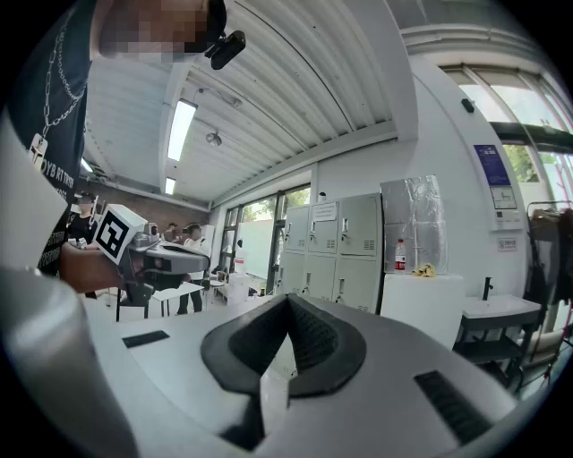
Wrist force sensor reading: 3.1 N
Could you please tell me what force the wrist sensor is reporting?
The wrist sensor is reporting a force of 3.1 N.
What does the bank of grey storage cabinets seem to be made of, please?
The cabinets seem to be made of painted metal.
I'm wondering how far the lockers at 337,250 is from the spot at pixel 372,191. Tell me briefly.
Just about 0.81 m.
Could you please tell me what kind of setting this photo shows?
It shows an indoor room with white walls, tall windows and people working in the background.
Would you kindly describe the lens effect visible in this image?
Strong fisheye distortion with dark corners.
